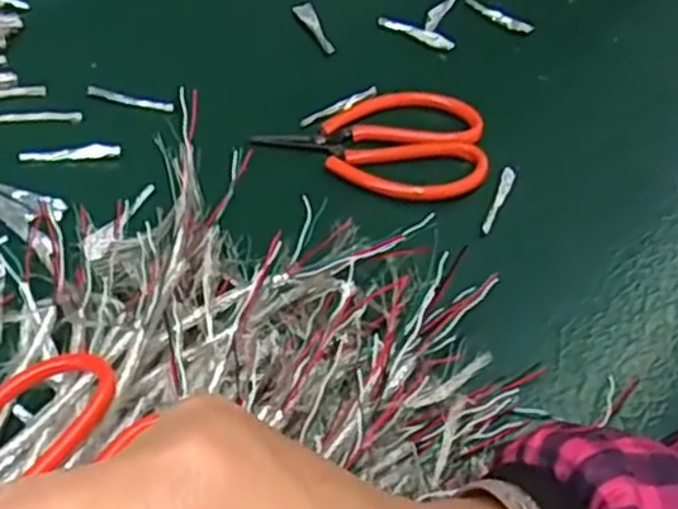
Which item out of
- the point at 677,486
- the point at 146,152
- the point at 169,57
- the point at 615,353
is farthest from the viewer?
the point at 169,57

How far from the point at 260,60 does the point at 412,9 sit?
10.2cm

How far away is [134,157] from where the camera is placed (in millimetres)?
397

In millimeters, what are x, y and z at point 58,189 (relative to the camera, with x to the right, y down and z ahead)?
(-130, -30, 383)

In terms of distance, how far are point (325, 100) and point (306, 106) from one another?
1.1 centimetres

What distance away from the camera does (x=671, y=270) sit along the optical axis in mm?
382

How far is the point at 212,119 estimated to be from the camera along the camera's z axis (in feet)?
1.376

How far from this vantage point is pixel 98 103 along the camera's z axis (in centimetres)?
42.1

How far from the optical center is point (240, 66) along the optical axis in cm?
44.7

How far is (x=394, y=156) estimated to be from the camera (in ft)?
1.349

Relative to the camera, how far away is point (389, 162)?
1.356ft

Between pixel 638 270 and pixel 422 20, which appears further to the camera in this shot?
pixel 422 20

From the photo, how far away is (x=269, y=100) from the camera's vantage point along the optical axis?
1.422ft

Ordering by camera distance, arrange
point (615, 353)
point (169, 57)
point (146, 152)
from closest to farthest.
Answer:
point (615, 353), point (146, 152), point (169, 57)

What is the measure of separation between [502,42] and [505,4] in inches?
1.42

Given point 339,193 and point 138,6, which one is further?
point 138,6

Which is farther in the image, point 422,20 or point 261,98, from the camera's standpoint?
point 422,20

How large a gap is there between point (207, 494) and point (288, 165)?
0.257 m

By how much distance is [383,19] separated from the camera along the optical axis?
0.482 meters

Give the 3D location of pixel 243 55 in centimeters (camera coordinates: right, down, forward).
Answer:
(-5.3, -11.0, 45.4)

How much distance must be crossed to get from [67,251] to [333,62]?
0.184 meters

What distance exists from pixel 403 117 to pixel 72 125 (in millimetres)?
167

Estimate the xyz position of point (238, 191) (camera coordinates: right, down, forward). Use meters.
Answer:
(-0.048, -0.030, 0.393)
